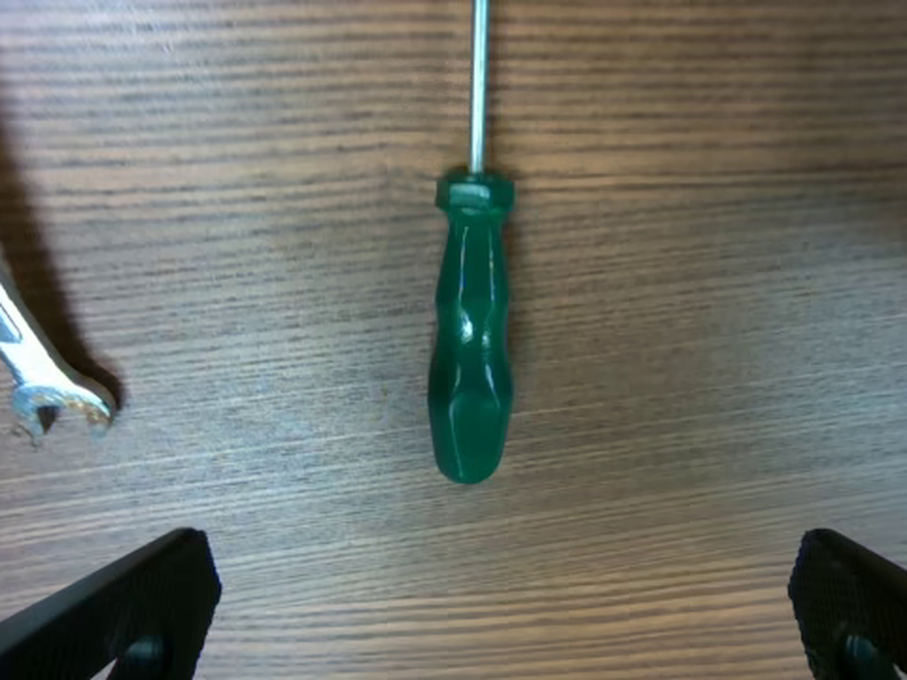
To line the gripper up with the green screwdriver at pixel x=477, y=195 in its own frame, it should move 5 millimetres to the left and 46 millimetres up.
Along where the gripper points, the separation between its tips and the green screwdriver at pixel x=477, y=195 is 46 millimetres.
